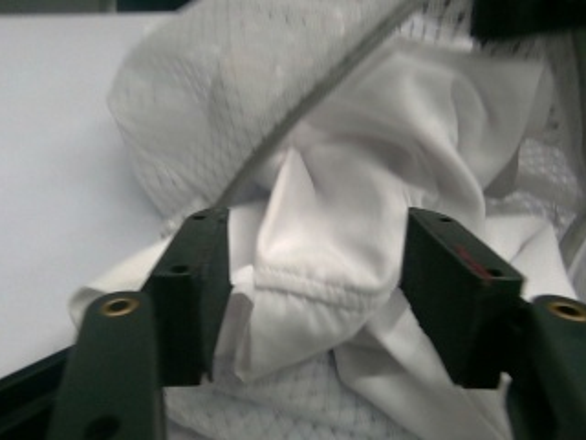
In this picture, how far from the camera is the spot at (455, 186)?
I'd say 15.6 cm.
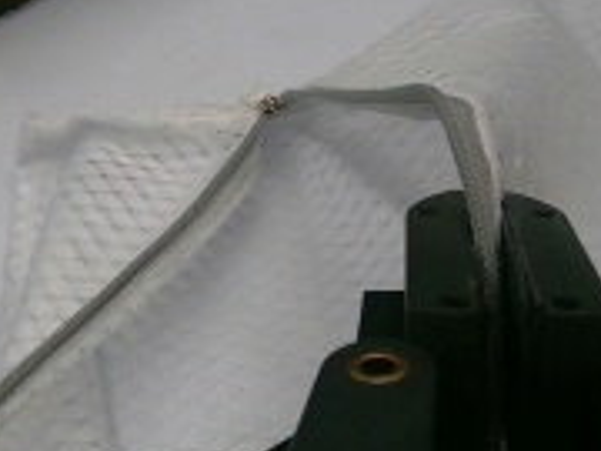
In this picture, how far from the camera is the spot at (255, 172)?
I'd say 23.1 cm.
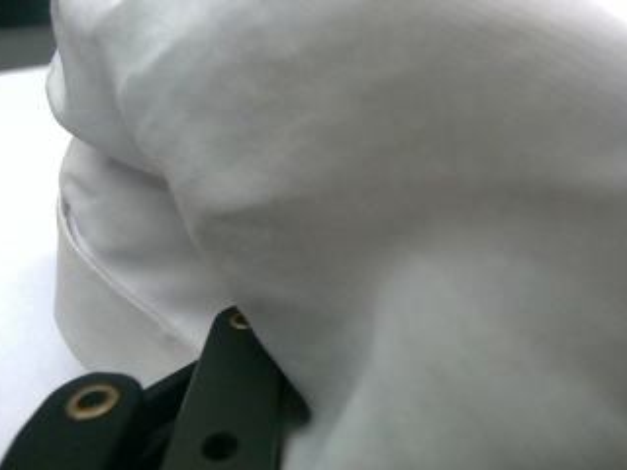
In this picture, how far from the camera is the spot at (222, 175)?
I'd say 7.2 cm.
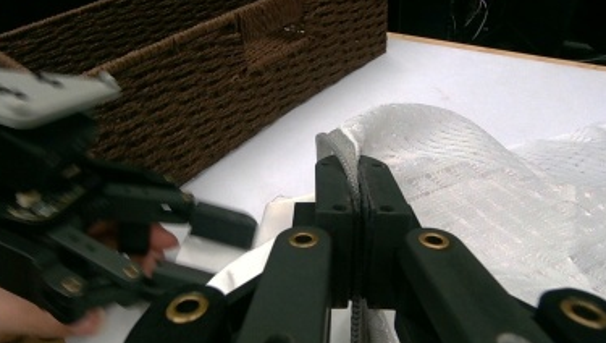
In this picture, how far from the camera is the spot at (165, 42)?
I'd say 26.7 cm.
